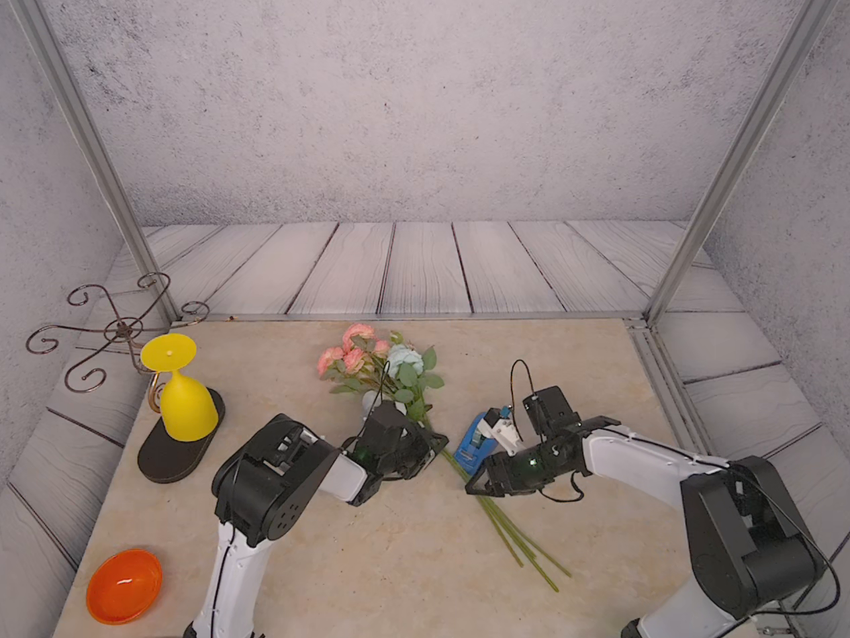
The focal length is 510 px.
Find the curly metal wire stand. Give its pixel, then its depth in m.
(128, 330), 0.783 m
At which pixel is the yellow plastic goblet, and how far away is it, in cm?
(189, 412), 78.1 cm
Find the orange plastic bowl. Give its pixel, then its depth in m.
(125, 585), 0.815 m
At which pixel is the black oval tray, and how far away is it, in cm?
(148, 447), 99.2 cm
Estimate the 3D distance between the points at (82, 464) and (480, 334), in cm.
85.9
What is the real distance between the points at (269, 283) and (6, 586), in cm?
74.6
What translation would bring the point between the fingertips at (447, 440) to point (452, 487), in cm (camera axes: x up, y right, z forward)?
-7.9, 0.3, -4.7
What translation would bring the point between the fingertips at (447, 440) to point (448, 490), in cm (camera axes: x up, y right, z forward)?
-8.5, -0.3, -4.8
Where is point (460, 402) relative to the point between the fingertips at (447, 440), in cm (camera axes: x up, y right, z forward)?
6.5, 3.7, 8.6
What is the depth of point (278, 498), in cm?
55.2
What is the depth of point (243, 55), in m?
0.839
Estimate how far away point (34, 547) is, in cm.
78.6
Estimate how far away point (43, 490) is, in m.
0.804
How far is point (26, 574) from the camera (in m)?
0.767
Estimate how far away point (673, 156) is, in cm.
97.2
